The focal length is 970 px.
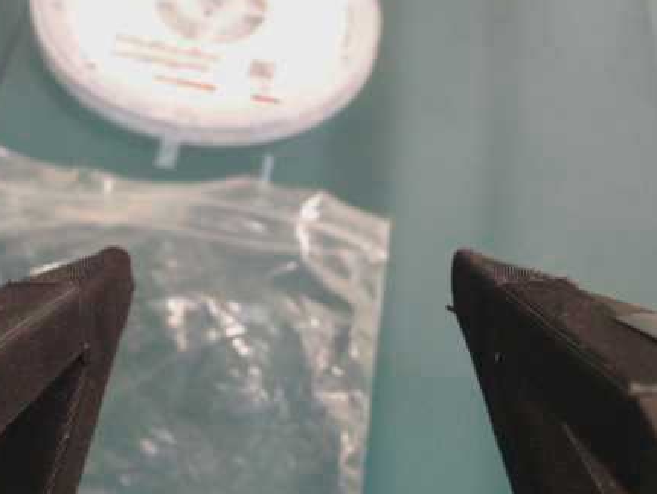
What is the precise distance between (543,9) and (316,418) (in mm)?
292

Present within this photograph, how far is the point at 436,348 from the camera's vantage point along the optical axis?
40.2 centimetres

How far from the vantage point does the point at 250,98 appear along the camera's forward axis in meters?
0.462

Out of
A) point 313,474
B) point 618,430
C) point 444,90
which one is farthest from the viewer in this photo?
point 444,90

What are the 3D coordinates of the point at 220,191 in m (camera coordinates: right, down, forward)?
(-0.048, -0.025, 0.431)

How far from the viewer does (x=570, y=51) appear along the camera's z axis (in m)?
0.528

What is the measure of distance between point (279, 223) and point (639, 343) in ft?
1.083

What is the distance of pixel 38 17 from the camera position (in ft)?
1.529

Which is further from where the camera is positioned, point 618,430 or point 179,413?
point 179,413

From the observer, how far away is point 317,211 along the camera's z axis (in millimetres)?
433

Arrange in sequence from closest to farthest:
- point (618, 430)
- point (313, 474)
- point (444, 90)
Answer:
1. point (618, 430)
2. point (313, 474)
3. point (444, 90)

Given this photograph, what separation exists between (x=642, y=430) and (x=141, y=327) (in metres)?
0.314

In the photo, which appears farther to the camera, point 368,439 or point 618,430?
point 368,439

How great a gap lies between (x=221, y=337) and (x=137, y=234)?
6.1 cm

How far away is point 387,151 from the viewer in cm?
46.4

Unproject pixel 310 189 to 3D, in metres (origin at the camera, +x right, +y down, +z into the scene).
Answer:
(-0.008, -0.026, 0.440)

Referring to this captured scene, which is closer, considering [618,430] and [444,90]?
[618,430]

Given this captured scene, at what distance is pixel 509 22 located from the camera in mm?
535

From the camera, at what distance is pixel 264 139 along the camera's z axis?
1.496 feet

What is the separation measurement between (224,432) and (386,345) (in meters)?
0.077

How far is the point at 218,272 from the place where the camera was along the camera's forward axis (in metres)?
0.402

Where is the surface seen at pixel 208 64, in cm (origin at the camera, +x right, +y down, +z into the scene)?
(-5.9, -8.9, 47.0)

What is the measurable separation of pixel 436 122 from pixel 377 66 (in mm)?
46
